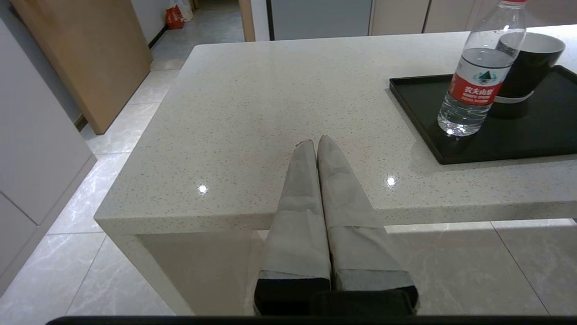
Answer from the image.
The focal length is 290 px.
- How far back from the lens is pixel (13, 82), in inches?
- 41.9in
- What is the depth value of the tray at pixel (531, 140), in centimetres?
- 44.9cm
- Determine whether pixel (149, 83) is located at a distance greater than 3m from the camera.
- nope
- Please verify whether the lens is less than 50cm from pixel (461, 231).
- nope
